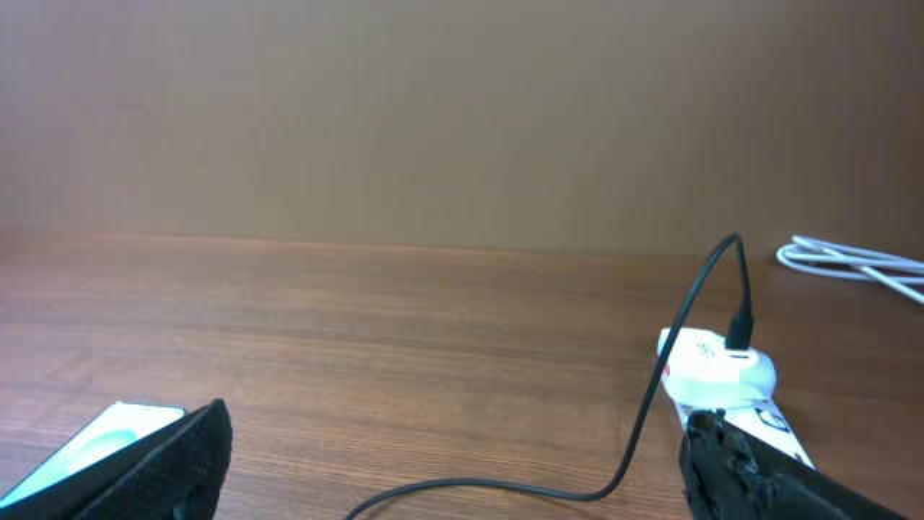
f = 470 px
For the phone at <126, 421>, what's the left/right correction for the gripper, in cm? 25.5 left
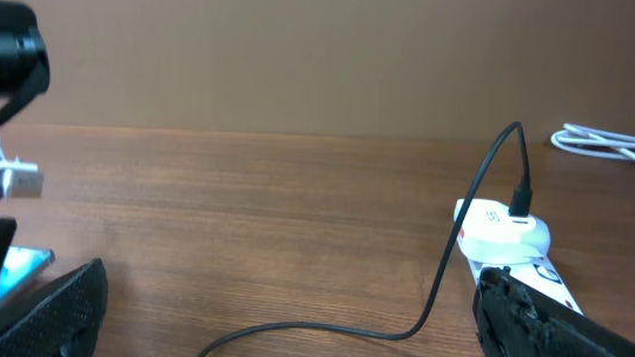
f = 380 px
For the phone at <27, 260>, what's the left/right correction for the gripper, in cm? 23.7 left
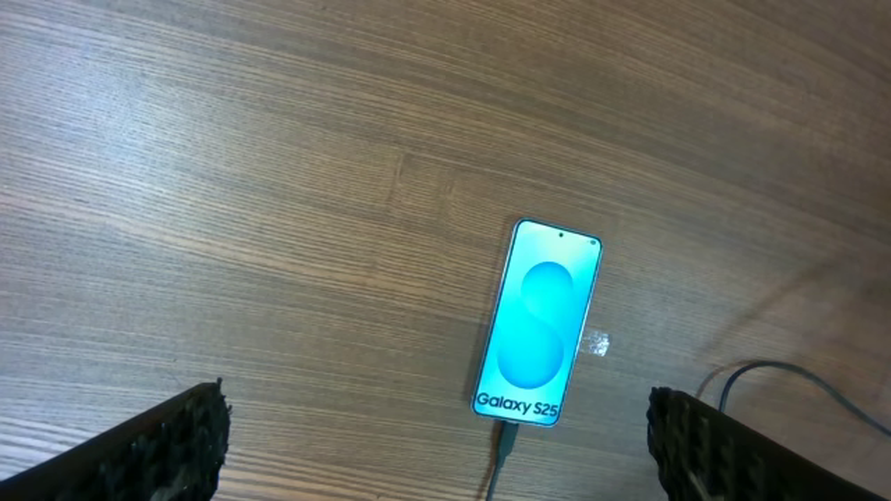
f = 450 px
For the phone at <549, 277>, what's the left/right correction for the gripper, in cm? 7.5 right
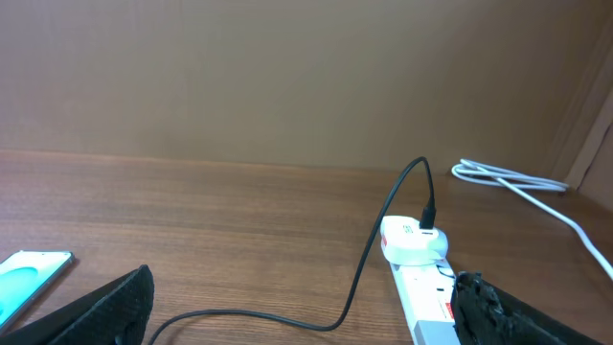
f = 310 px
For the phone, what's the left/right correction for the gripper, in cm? 29.6 left
